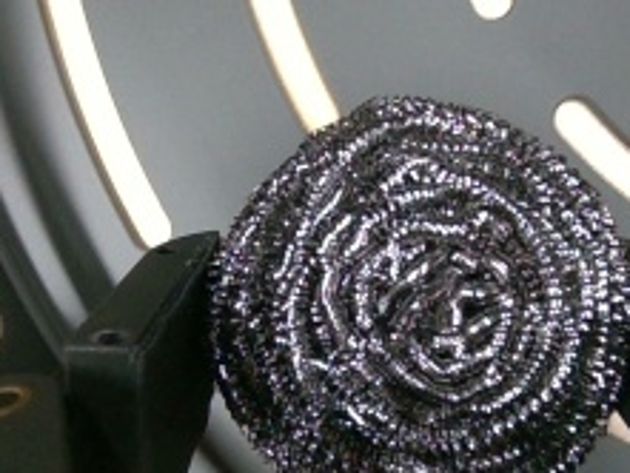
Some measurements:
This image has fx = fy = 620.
Prompt: Report the point-to-point distance between point column 600, row 229 and the scourer at pixel column 423, row 314.
Response: 2.3 cm.

Prompt: Report the point-to-point distance between point column 477, row 420 and point column 426, row 217.
Response: 2.3 cm.

Prompt: Report the point-to-point distance between point column 283, row 423 and point column 212, row 212.
Response: 6.3 cm.

Prompt: Report the point-to-point distance between point column 352, row 326 and point column 488, row 366.
Response: 1.6 cm.

Prompt: How far is point column 477, row 420 from where the picture was taken?
Response: 6.9 cm.

Prompt: Depth check: which is nearer the camera, point column 600, row 229 or point column 212, row 212?
Response: Point column 600, row 229.

